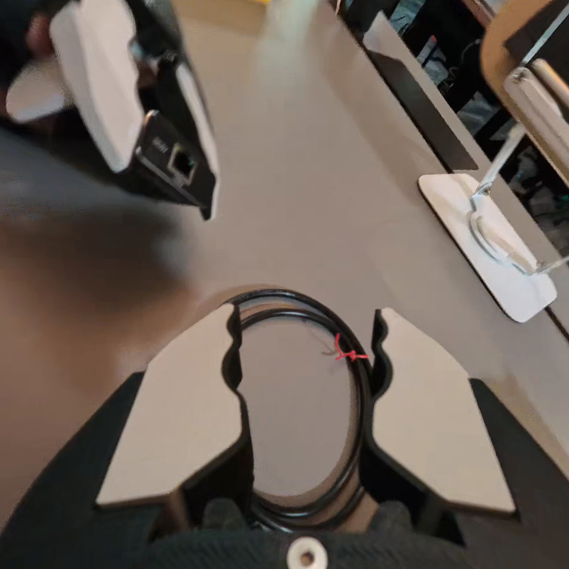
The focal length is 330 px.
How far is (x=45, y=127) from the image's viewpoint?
8.61 inches

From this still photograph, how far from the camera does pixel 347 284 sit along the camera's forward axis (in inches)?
11.47

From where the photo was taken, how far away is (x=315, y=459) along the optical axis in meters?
0.20

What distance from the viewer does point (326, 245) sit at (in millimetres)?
306

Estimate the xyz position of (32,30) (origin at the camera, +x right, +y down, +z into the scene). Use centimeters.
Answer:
(-10.1, -10.0, 15.9)

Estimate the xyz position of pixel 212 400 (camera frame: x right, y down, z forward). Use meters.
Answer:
(-0.018, 0.030, 0.082)

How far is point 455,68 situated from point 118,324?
6.626 ft

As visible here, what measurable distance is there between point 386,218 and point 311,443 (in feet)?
0.85

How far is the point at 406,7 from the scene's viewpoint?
2387 mm

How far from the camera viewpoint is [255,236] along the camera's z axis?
27.5 centimetres

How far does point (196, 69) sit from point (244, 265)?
0.22 m

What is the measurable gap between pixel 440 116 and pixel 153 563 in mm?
711

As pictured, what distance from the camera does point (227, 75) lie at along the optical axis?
1.231 feet

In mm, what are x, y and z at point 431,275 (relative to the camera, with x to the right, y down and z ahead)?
(159, -7, 352)

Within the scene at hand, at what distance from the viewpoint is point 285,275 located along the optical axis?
0.27m

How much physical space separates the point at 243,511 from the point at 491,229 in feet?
1.49

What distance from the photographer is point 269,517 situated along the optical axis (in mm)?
163
